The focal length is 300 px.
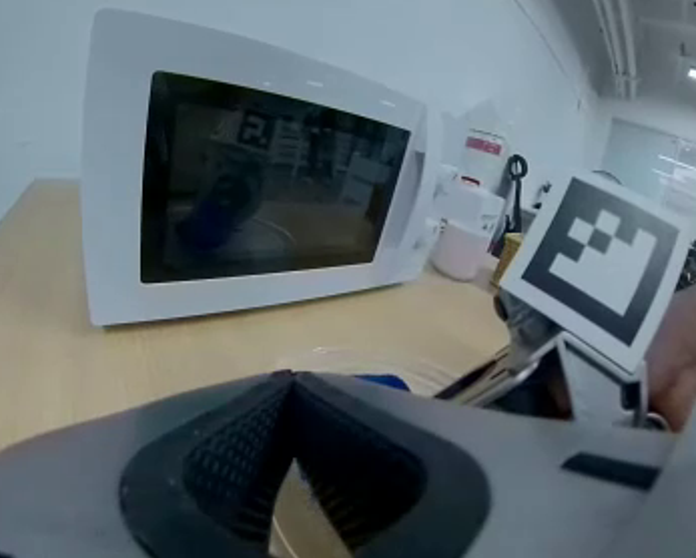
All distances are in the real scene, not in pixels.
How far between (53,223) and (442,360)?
581 mm

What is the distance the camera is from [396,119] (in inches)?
11.52

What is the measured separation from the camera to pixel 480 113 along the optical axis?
5.243 ft

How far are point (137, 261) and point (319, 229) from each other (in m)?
0.178

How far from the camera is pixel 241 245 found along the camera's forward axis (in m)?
0.261

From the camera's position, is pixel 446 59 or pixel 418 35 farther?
pixel 446 59

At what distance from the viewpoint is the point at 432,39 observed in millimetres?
1216

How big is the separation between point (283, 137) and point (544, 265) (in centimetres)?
20.7

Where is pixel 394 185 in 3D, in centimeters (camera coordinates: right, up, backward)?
(5.7, 10.8, -34.8)

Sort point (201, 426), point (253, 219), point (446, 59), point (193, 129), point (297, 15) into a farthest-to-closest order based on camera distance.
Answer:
point (446, 59) → point (297, 15) → point (253, 219) → point (193, 129) → point (201, 426)

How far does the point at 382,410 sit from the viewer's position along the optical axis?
0.088 metres

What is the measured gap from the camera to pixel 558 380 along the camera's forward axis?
0.384ft

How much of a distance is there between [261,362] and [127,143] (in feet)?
0.687

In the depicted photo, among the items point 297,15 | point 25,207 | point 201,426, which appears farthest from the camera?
point 297,15

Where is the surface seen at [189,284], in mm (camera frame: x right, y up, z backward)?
(-138, -8, -244)

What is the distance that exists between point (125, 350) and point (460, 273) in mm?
536

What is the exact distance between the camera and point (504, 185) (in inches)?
95.63

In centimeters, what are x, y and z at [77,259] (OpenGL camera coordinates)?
(-33.2, 1.0, -28.7)

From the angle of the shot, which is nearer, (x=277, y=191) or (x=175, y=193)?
(x=175, y=193)

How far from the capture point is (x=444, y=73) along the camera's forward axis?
1.374 meters

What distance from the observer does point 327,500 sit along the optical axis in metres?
0.097

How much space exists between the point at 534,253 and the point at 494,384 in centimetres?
5.8

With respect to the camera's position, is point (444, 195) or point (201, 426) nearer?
point (201, 426)
